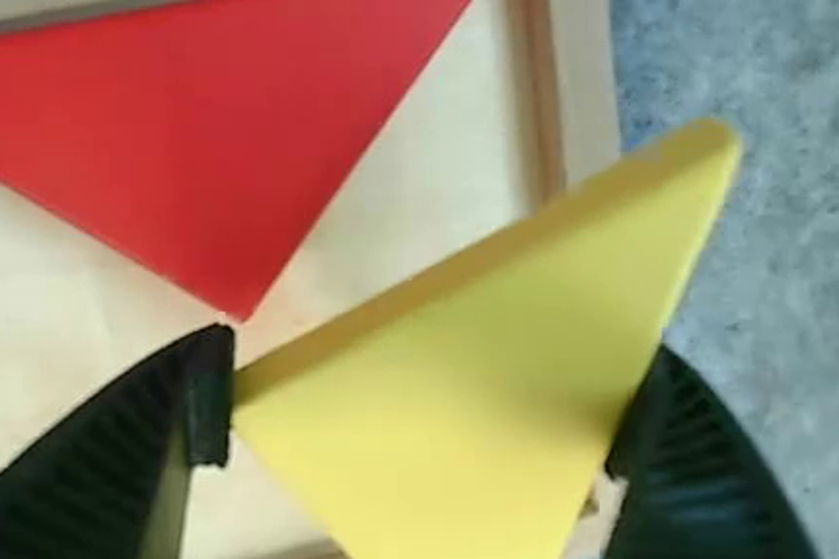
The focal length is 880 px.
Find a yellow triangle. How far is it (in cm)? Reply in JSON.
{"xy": [437, 421], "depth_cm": 10.7}
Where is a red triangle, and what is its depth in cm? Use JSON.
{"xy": [191, 129], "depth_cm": 12.4}
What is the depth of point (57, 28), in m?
0.118
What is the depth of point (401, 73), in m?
0.128
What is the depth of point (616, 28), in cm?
14.1
